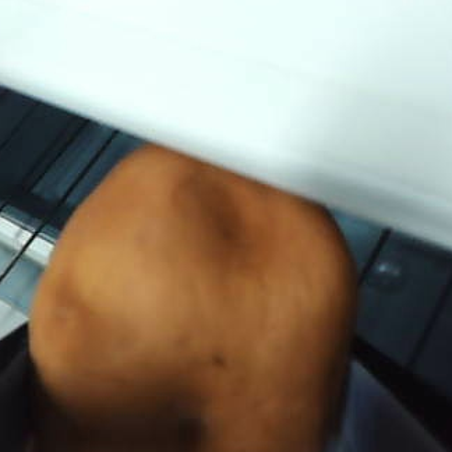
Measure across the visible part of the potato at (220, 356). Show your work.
Physical size ~ 5.4 cm
Opposite edges: (30, 342), (346, 366)
Apparent size = sqrt((346 - 30)**2 + (366 - 342)**2) = 317 px
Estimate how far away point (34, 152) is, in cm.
34.8
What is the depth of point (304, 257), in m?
0.10
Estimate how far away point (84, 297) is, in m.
0.10
